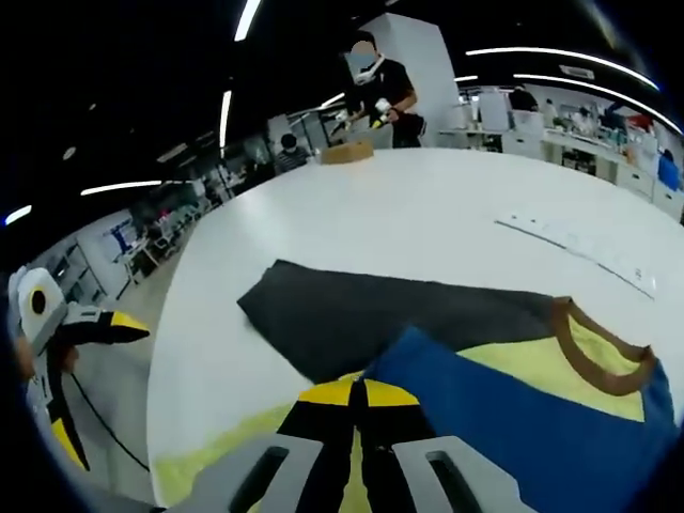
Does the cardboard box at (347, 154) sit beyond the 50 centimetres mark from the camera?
Yep.
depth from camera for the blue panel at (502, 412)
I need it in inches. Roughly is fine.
~4 inches.
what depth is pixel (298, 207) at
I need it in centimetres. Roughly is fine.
~59 centimetres.
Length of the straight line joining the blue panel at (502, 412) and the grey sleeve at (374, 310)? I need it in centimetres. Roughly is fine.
~15 centimetres.
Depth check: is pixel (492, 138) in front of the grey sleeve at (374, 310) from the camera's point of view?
Nope.
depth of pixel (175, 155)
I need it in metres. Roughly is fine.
~3.40 metres.
